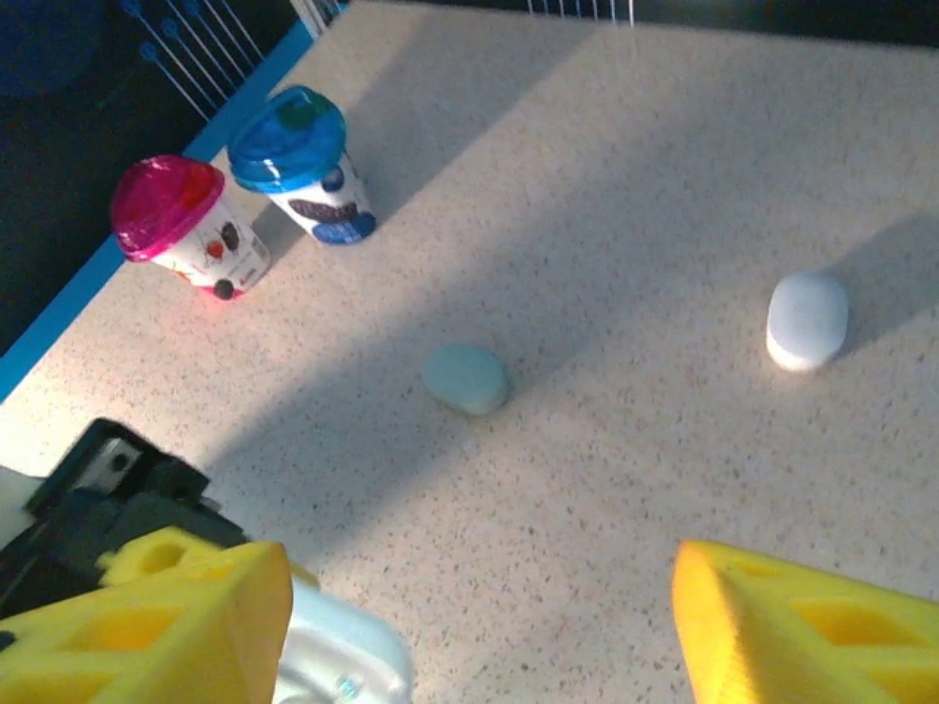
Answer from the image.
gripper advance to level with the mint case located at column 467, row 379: 26.9 centimetres
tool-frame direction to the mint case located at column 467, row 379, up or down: down
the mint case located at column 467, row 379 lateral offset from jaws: 0.6 centimetres to the left
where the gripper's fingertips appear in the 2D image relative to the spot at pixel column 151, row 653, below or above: above
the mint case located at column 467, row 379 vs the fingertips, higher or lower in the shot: higher
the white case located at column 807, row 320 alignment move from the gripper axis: 19.2 centimetres to the right, then 5.4 centimetres down
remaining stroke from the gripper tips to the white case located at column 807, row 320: 23.9 centimetres
